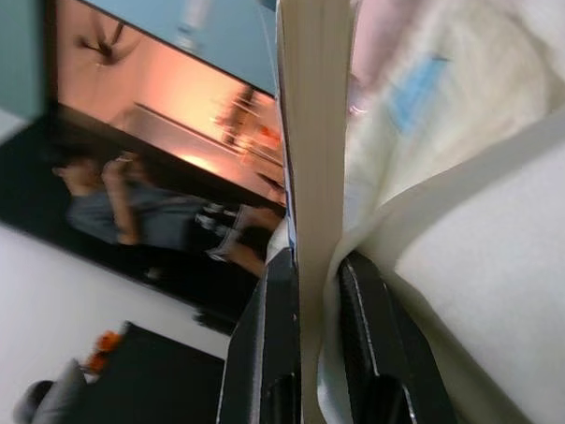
I'd like to know which is nearer the camera: the surface at 398,95 or the surface at 466,220. The surface at 466,220
Work out how far the surface at 415,287 is from the camera's viewpoint. No need to be exact. Approximately 0.09 meters
From where this photo was taken, how far away is the surface at 305,123? No need to be exact. Approximately 0.08 meters
Measure the straight-line distance from the surface at 389,398 to the surface at 466,220. No need to be exact. Approximately 0.05 meters
Depth of the surface at 389,398 from the viewer? No need to be exact. Approximately 0.07 meters
